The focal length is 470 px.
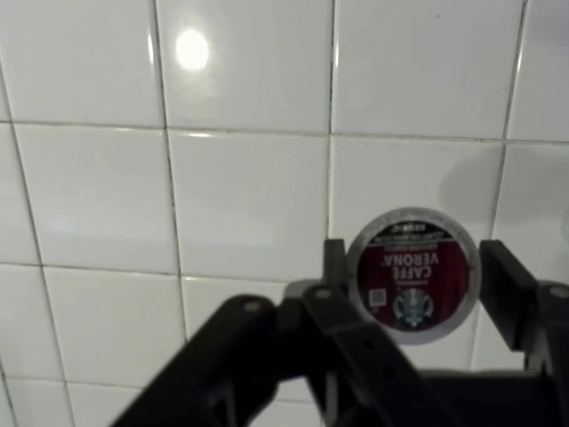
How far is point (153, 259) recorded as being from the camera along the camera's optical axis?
14.37 inches

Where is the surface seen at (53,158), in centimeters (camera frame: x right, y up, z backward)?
(-16.4, 3.9, -35.1)

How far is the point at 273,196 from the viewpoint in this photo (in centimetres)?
33.0

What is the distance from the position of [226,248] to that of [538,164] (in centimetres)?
22.4

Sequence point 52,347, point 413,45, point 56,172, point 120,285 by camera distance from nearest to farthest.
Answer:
point 413,45 → point 56,172 → point 120,285 → point 52,347

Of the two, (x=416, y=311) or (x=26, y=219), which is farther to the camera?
(x=26, y=219)

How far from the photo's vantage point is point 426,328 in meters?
0.168

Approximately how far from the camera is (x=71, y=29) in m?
0.316

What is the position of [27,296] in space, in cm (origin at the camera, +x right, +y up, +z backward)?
(-20.7, -6.7, -39.9)

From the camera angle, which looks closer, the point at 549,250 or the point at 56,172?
the point at 549,250

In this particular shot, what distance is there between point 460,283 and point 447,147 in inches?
6.05

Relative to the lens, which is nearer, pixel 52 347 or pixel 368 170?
pixel 368 170

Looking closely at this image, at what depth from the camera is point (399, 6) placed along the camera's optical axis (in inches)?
10.77

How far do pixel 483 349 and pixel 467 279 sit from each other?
0.691 ft

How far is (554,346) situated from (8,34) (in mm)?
363

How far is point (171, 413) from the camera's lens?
0.086 meters

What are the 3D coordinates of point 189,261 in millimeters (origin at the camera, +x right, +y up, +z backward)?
(-70, -36, -360)

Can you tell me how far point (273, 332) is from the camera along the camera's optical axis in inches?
4.57

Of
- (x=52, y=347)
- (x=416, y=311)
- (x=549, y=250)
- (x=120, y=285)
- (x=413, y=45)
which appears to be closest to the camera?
(x=416, y=311)

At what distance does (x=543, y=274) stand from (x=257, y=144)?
220mm

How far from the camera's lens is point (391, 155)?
0.305 metres

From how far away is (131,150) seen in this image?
0.337 m

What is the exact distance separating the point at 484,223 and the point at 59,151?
303 mm
